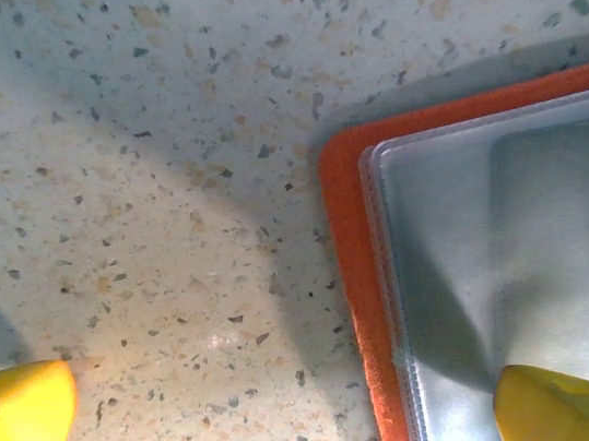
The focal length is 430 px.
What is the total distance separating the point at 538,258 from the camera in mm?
95

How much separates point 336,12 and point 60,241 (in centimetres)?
7.1

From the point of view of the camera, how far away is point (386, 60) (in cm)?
8.4

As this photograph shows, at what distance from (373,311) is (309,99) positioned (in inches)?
1.91

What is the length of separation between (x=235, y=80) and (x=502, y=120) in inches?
2.11

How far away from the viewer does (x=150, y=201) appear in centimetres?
8.6

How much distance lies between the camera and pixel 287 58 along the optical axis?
8.2cm

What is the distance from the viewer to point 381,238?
92 millimetres

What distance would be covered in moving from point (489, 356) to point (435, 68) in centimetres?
6.7

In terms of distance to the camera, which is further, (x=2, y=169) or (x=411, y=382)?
(x=411, y=382)

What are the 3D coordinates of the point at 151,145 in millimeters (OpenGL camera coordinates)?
(-28, 15, -83)

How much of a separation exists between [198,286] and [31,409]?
3.8 cm

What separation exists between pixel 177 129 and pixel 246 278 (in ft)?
0.11

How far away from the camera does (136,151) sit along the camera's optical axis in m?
0.08

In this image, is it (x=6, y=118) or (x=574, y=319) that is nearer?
(x=6, y=118)

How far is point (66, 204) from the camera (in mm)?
84

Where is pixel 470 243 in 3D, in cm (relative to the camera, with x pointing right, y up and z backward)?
(3.8, -0.5, -9.4)

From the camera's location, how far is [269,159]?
3.40 inches

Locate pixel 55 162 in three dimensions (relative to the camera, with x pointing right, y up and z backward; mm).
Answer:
(-47, 12, -82)

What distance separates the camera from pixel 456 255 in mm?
95
